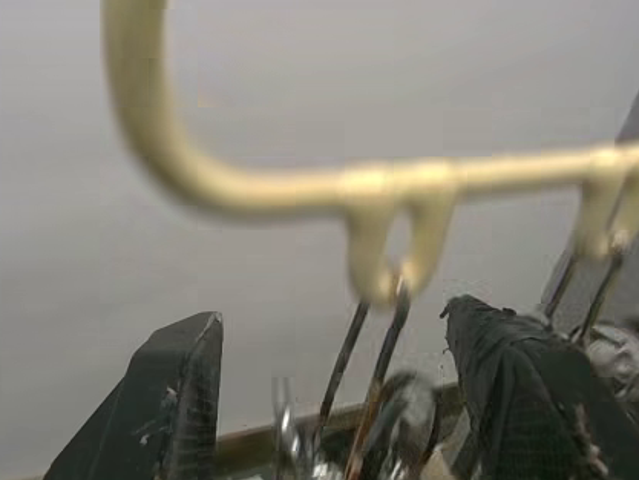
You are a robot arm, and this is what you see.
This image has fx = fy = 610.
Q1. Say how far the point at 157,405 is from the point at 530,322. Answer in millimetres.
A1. 56 millimetres

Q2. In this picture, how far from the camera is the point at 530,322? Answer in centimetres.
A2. 9.2 centimetres

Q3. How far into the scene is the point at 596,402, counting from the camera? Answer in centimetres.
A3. 7.1 centimetres

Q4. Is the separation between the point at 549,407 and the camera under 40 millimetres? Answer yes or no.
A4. no

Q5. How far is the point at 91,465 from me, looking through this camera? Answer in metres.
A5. 0.063 metres

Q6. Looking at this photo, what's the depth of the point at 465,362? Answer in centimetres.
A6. 9.6 centimetres

